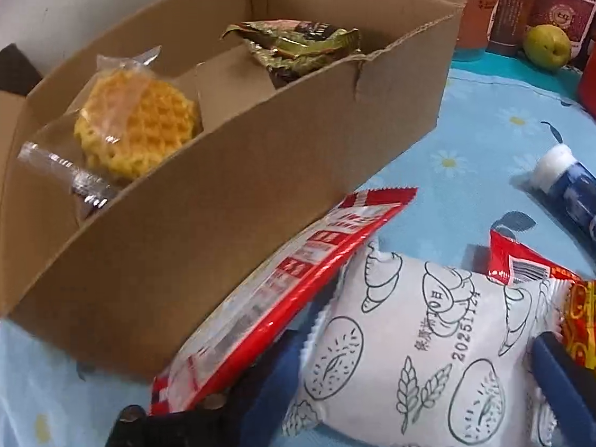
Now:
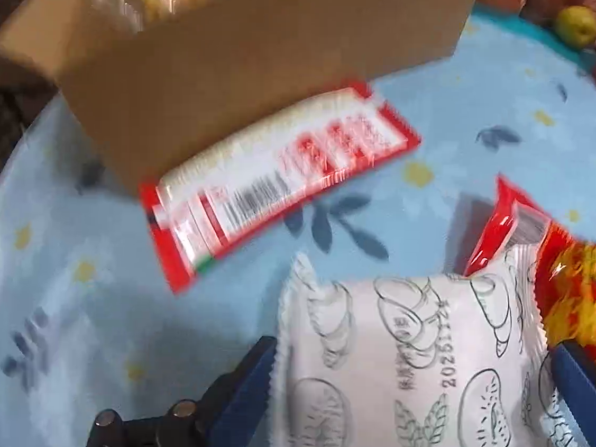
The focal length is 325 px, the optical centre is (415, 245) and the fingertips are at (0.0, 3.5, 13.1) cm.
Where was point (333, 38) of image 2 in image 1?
[310, 160]
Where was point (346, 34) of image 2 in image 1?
[323, 150]
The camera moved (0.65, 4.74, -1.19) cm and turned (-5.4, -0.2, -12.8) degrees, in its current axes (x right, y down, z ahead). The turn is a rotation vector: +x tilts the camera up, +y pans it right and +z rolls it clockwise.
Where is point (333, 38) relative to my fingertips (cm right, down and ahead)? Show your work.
Match in image 1: (310, 160)
Lens distortion: too large to triangulate
Depth by eye ≈ 12.7 cm
Right of the camera ≈ -3.8 cm
Down from the camera ≈ -9.7 cm
From the fingertips = (right, down, depth) − fingertips = (-3.8, -9.7, 12.7) − (0.0, 3.5, 13.1) = (-3.8, -13.2, -0.4) cm
Between the fingers? no
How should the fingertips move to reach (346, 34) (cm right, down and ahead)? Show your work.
Match in image 1: (323, 150)
Lens distortion: too large to triangulate
Depth by eye ≈ 13.0 cm
Right of the camera ≈ -3.3 cm
Down from the camera ≈ -10.2 cm
From the fingertips = (right, down, depth) − fingertips = (-3.3, -10.2, 13.0) − (0.0, 3.5, 13.1) = (-3.3, -13.7, -0.1) cm
Between the fingers? no
